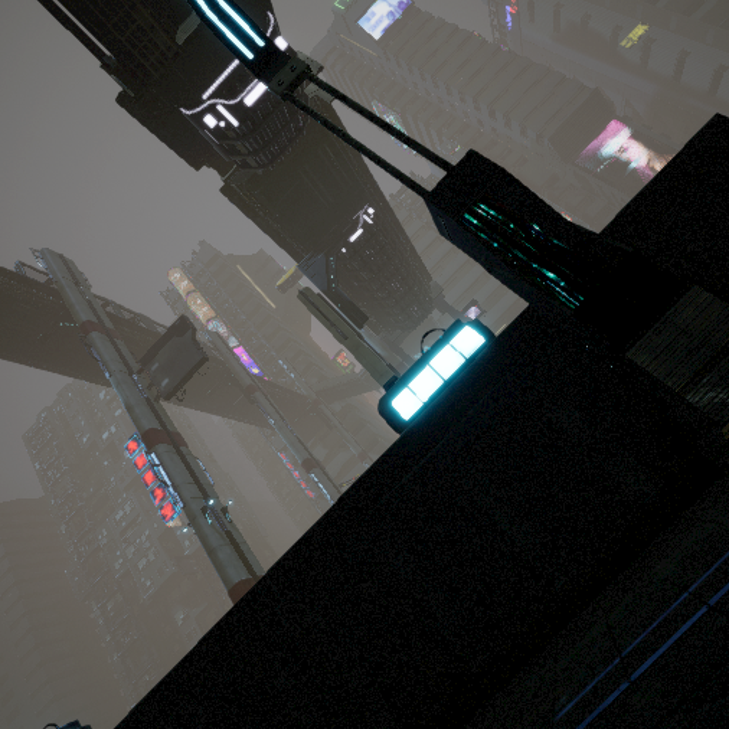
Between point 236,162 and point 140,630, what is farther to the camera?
point 140,630

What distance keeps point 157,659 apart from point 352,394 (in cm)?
4675

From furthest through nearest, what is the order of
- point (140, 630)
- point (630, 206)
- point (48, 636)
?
1. point (48, 636)
2. point (140, 630)
3. point (630, 206)

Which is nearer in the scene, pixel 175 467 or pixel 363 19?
pixel 175 467

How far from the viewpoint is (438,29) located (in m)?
72.7

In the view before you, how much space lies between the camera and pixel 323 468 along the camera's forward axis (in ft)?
124

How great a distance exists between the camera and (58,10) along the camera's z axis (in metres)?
10.7

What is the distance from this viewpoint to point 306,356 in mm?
69341

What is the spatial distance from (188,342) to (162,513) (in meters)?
9.05

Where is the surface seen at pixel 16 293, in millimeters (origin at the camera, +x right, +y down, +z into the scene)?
(-20396, -4190, 28397)

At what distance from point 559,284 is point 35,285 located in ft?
112

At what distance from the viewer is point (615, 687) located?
1757 mm

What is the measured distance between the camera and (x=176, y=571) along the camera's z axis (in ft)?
223

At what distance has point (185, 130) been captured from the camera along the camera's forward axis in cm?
1474

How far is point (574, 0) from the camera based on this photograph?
256 ft

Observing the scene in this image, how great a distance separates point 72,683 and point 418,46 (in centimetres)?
11595

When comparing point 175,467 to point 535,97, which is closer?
point 175,467

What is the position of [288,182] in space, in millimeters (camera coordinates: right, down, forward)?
(-3194, -7859, 20147)

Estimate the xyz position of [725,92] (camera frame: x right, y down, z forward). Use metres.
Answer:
(54.36, -40.76, 66.44)

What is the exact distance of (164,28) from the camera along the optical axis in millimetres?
10935

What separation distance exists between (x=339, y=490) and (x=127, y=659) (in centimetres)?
5779

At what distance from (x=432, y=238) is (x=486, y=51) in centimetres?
3037

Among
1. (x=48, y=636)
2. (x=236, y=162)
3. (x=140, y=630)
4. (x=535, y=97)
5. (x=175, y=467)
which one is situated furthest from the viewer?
(x=48, y=636)
